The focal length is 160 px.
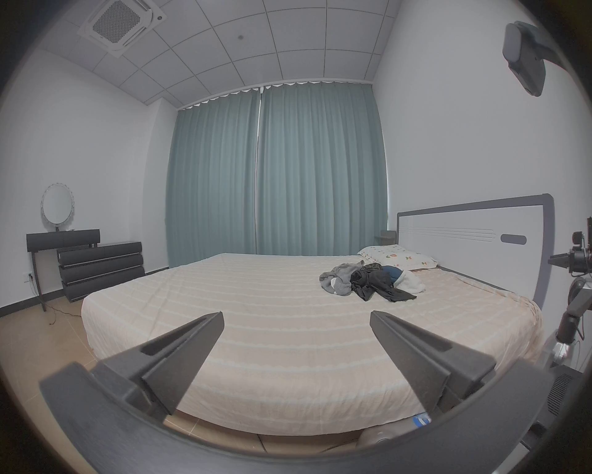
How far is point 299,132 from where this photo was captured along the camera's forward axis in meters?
1.868

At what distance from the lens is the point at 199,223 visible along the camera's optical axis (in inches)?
82.32

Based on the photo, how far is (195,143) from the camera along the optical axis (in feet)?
6.633

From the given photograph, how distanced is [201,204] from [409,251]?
2497mm

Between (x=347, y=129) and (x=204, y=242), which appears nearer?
(x=347, y=129)

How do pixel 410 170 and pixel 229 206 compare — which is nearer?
pixel 410 170

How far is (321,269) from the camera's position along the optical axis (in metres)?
1.106

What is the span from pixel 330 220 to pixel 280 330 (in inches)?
63.67

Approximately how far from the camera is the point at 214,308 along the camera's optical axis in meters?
0.537

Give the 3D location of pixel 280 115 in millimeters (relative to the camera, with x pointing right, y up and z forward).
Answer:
(-199, 1676, 1872)

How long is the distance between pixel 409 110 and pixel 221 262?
7.390 feet

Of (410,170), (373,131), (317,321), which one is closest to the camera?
(317,321)

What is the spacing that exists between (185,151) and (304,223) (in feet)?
7.291

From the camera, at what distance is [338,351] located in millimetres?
344

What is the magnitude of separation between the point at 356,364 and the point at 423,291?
576mm

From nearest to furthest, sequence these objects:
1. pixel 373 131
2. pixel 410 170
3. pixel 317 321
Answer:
pixel 317 321
pixel 410 170
pixel 373 131

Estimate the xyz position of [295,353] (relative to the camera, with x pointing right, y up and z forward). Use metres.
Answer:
(0.002, -0.292, 0.345)

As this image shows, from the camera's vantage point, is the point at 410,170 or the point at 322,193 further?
the point at 322,193

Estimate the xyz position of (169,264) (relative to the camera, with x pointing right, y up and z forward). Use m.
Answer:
(-2.093, -0.458, 2.215)

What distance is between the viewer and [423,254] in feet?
3.529

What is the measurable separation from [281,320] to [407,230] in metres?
1.445

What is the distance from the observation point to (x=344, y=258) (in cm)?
150.3

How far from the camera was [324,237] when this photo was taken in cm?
192.7
